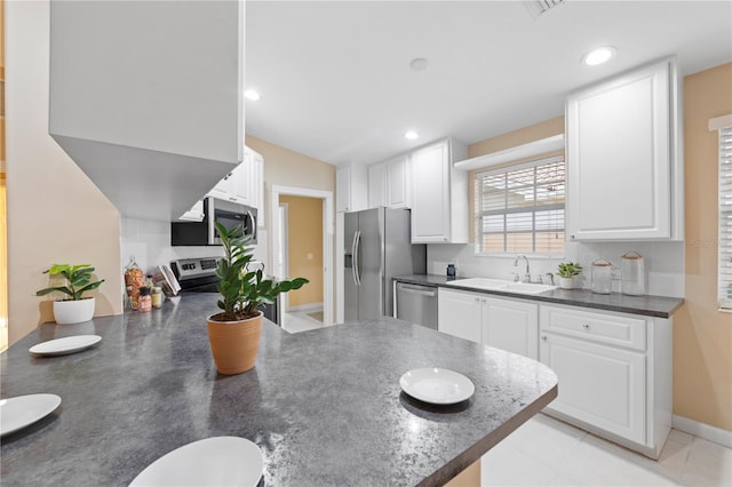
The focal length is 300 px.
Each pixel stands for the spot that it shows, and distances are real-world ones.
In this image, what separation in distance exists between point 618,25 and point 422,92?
48.5 inches

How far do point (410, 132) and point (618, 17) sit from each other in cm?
181

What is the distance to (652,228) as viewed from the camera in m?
1.92

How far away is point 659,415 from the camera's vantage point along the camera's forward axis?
1.81m

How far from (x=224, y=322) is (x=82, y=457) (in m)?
0.35

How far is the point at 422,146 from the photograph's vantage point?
352 cm

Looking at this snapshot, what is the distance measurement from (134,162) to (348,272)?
11.3ft

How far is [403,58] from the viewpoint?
2084 mm

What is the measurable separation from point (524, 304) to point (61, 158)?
298 centimetres

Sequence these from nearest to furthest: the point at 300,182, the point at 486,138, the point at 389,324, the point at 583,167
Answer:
the point at 389,324 < the point at 583,167 < the point at 486,138 < the point at 300,182

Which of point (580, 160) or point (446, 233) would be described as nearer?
point (580, 160)

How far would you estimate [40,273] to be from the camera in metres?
1.43

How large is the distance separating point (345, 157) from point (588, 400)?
3519 millimetres

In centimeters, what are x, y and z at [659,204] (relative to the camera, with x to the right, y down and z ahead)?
(185, -25, 189)

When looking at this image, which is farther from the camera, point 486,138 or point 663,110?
point 486,138

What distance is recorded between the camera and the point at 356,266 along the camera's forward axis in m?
3.89

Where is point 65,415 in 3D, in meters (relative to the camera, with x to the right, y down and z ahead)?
(-0.66, 0.38, 0.65)

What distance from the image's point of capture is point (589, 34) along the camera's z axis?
5.72ft

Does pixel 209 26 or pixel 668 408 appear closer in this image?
pixel 209 26

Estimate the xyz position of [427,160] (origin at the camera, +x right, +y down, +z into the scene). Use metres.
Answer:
(0.70, -0.95, 3.45)

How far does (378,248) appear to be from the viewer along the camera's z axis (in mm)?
3568

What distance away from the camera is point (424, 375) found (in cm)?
84

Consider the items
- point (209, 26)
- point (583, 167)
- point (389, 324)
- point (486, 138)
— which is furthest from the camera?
point (486, 138)
